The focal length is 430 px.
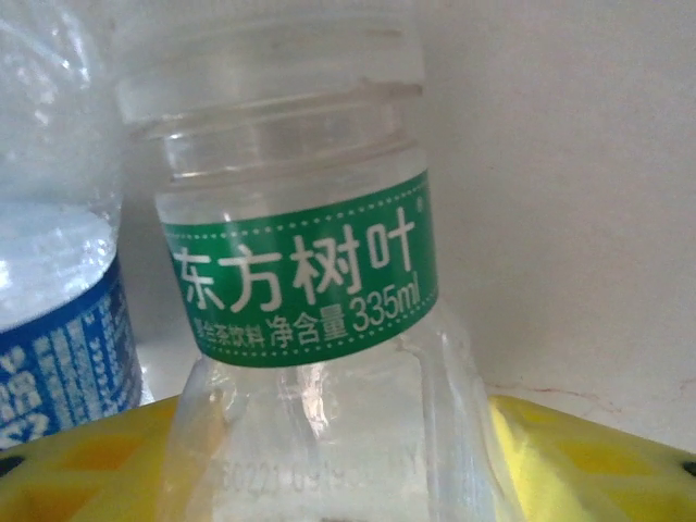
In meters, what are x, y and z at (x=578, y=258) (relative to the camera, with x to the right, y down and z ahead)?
(0.050, -0.001, 0.092)

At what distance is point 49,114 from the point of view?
0.307 ft

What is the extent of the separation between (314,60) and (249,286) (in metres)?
0.042

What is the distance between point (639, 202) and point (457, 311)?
1.71 inches

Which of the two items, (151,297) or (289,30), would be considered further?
(151,297)

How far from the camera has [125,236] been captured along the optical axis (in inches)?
4.07

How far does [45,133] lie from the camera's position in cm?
9.5

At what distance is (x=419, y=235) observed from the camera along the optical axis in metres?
0.077

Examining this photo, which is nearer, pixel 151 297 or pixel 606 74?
pixel 606 74

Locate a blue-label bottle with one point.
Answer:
(54, 326)

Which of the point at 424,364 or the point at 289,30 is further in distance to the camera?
the point at 424,364

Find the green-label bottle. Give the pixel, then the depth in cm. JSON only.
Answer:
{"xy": [299, 271], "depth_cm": 6.8}

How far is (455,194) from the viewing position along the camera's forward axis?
0.294ft

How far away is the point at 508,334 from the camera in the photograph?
0.101 metres

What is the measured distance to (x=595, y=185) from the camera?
8.6cm

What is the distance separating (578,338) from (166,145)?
0.331 ft

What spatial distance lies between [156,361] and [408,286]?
0.261 ft

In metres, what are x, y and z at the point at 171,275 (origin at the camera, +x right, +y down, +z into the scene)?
(-0.043, 0.004, 0.106)

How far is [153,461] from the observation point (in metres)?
0.064
